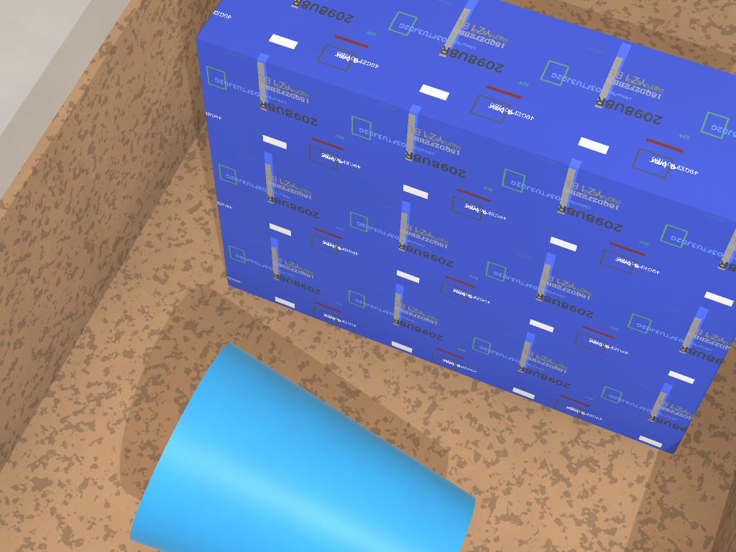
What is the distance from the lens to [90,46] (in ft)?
2.151

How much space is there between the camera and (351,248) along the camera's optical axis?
51.1 centimetres

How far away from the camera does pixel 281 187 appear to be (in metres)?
0.497

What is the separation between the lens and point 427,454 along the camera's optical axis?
1.789 feet

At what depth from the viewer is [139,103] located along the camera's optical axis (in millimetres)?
548

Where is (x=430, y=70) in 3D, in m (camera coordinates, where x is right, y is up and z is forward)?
(0.022, 0.071, 0.438)

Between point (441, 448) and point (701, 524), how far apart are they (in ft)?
0.371

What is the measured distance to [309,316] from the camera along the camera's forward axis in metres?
0.577

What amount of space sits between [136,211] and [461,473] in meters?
0.192

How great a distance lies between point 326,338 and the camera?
0.572m

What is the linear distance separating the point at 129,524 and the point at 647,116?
27.3 centimetres

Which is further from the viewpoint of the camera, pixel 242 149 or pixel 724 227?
pixel 242 149

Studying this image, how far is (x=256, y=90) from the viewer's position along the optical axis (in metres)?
0.453

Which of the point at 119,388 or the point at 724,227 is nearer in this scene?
the point at 724,227

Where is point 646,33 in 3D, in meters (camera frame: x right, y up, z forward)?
(0.126, 0.110, 0.570)

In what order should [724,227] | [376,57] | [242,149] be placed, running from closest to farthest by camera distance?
[724,227] → [376,57] → [242,149]

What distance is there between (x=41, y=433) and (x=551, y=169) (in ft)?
0.869

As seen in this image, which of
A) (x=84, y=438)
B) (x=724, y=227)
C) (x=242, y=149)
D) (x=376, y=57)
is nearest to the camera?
(x=724, y=227)

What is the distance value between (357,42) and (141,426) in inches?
8.18

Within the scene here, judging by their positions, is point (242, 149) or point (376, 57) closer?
point (376, 57)

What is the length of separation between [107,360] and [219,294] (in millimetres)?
59

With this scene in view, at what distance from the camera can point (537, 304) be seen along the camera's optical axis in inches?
19.24

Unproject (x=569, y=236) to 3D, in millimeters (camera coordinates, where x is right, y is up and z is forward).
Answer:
(71, 14, 447)
